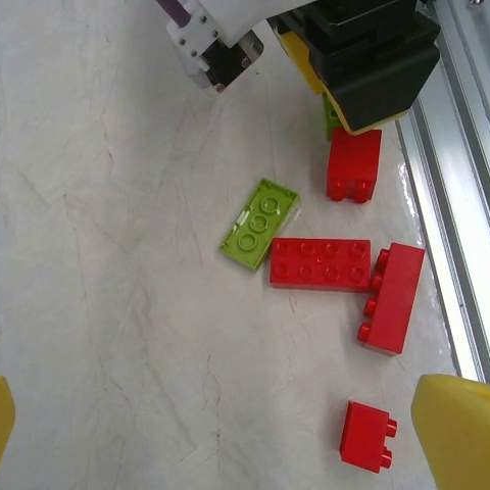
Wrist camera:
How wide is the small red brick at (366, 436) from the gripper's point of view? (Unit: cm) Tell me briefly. I'd say 2.2 centimetres.
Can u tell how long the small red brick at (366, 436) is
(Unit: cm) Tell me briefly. Probably 3.1 centimetres.
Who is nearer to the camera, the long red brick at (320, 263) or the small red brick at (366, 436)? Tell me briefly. The nearer one is the small red brick.
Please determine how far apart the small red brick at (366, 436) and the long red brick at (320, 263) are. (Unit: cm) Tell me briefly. ~10.3 centimetres
